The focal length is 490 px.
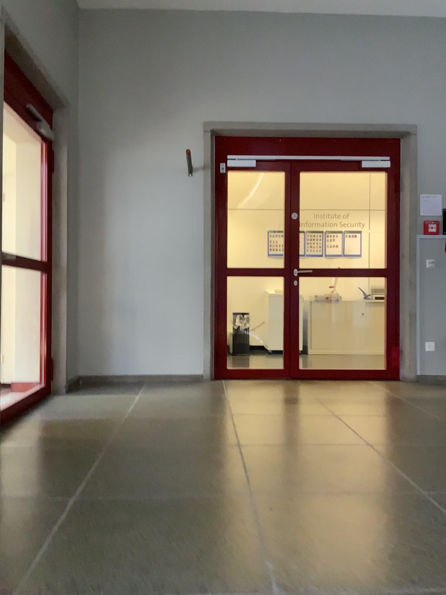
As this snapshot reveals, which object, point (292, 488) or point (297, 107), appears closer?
point (292, 488)

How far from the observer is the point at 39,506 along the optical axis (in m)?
1.89

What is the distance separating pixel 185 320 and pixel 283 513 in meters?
3.01

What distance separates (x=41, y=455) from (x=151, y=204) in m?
2.80

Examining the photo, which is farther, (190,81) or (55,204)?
(190,81)

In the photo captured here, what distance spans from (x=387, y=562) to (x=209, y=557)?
21.7 inches

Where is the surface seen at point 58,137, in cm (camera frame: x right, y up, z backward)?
(-138, 129, -412)

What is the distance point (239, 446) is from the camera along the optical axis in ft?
8.69

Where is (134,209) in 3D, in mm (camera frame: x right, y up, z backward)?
(-838, 785, -4719)

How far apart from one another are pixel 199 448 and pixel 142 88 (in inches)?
143

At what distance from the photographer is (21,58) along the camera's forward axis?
9.98 feet

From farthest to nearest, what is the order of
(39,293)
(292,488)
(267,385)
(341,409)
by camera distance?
(267,385), (39,293), (341,409), (292,488)

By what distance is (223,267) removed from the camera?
4.81m

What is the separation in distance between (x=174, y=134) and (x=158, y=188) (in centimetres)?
55

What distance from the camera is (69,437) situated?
280cm

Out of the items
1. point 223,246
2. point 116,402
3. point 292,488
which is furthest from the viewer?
point 223,246

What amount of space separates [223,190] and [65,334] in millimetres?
2009

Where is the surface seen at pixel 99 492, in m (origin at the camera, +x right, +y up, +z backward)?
(-0.50, -0.83, -2.02)

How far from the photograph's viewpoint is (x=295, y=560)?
1.52 m

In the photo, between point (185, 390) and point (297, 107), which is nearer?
point (185, 390)

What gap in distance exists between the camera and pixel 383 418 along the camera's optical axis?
10.7 ft

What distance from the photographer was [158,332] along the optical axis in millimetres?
4711

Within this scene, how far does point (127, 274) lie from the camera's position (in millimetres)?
4711
